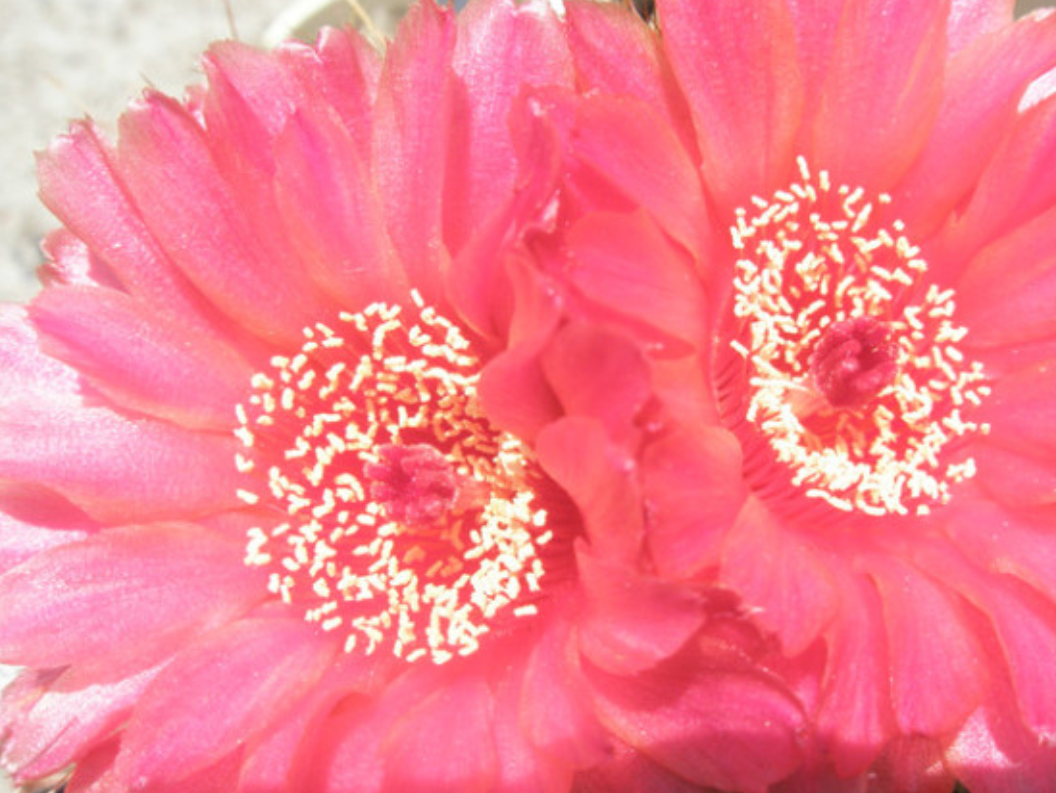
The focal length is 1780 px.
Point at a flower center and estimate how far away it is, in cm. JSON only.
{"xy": [389, 487], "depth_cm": 18.6}
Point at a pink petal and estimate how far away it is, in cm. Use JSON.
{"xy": [414, 141], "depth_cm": 16.6}
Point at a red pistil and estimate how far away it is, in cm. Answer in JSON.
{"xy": [412, 484], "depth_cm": 18.4}
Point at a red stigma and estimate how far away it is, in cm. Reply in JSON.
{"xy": [854, 360], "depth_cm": 18.5}
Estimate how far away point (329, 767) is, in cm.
16.4
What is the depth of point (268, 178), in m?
0.17
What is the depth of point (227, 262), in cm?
17.5
